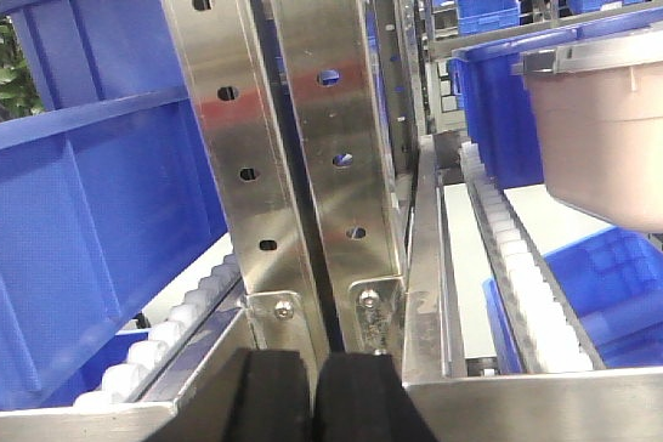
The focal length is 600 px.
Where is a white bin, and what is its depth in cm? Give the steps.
Pixel: (623, 135)
Endpoints: (612, 35), (612, 224)
Apparent size = 224 - 35 = 189 px
Physical size ≈ 14.8 cm
Distance from the camera = focal length · physical size / apparent size = 600 · 14.8 / 189 = 47.0 cm
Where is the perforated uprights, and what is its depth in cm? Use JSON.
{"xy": [317, 153], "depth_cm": 36.0}
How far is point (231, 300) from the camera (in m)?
0.45
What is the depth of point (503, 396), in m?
0.27
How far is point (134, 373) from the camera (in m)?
0.36
